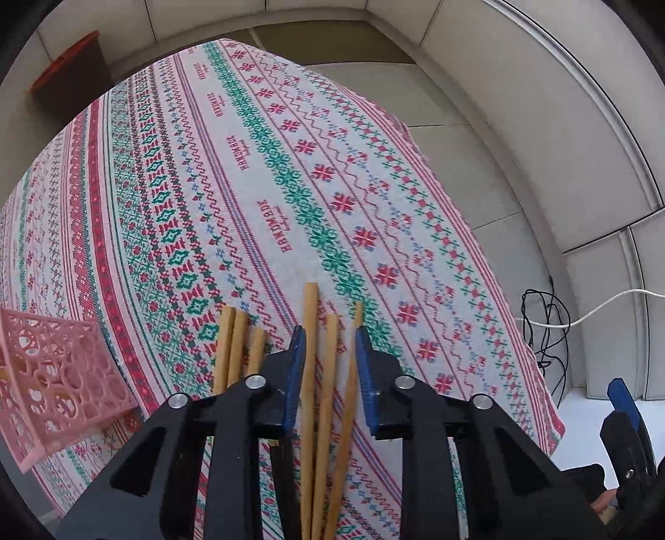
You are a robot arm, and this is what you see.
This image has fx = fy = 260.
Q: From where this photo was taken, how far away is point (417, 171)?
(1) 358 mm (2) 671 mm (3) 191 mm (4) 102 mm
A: 3
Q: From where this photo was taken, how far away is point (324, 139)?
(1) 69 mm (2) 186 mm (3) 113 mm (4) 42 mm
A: 2
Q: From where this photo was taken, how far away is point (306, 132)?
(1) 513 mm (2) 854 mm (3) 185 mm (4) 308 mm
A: 3
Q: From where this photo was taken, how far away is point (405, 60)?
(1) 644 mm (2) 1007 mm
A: 1
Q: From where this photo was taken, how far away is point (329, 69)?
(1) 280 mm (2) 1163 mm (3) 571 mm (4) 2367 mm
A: 3
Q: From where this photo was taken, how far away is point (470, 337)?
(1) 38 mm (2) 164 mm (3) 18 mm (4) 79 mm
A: 2
